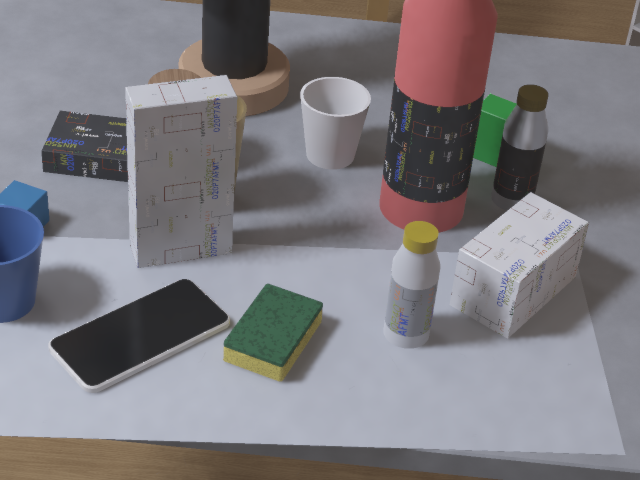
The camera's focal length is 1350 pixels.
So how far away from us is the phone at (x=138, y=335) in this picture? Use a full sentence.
The estimated depth of the phone at (x=138, y=335) from the camera is 4.0 ft.
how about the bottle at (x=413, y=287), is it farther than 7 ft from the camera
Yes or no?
no
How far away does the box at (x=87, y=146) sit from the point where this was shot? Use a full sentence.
The camera is separated from the box at (x=87, y=146) by 4.6 ft.
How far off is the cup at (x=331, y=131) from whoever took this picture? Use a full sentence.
Measured from the camera, the cup at (x=331, y=131) is 4.6 ft away.
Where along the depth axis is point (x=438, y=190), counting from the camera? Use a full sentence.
The distance between the camera and point (x=438, y=190) comes out to 4.4 ft.
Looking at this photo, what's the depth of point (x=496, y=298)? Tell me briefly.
Point (x=496, y=298) lies at roughly 4.1 ft from the camera.
